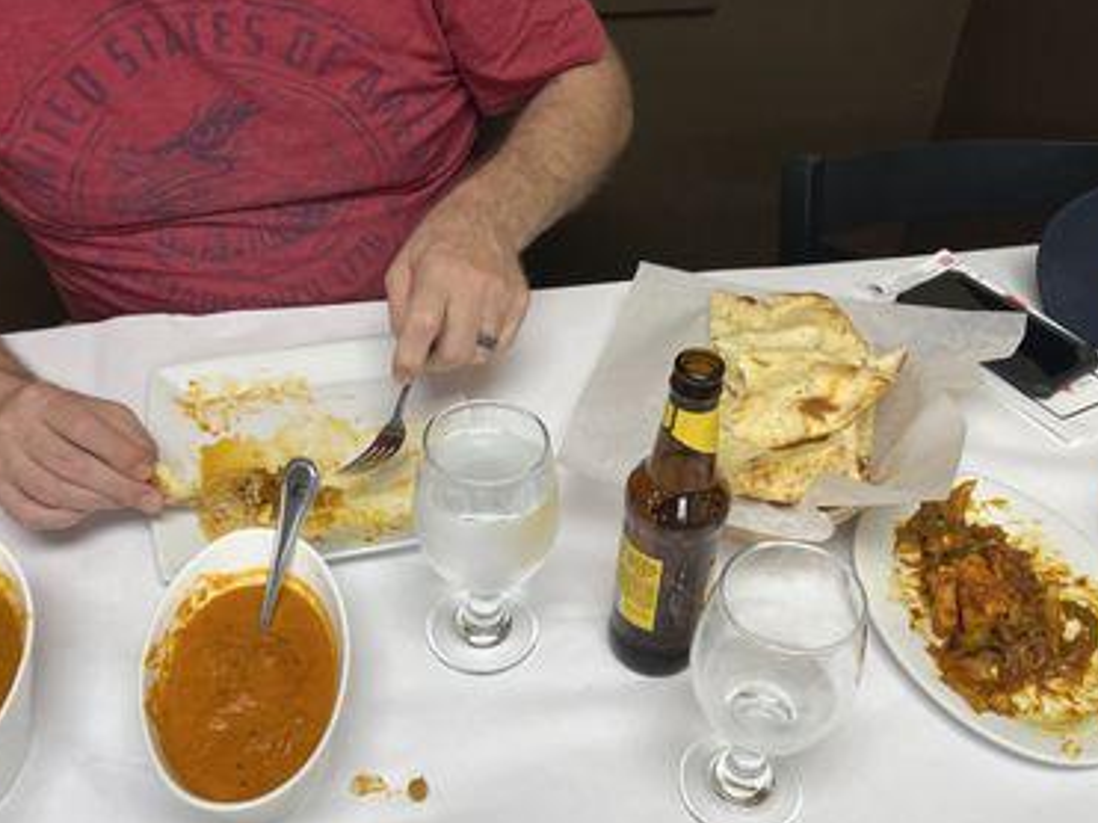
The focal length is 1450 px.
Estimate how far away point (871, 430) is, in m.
1.025
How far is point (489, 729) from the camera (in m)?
0.895
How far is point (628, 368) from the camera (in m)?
1.106
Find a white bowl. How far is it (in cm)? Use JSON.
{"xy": [164, 617], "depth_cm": 86.1}
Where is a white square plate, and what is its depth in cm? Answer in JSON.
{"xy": [329, 392], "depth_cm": 109.4}
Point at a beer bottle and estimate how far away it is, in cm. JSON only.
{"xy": [670, 525], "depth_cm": 85.8}
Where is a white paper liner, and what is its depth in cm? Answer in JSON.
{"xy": [901, 410], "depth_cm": 103.2}
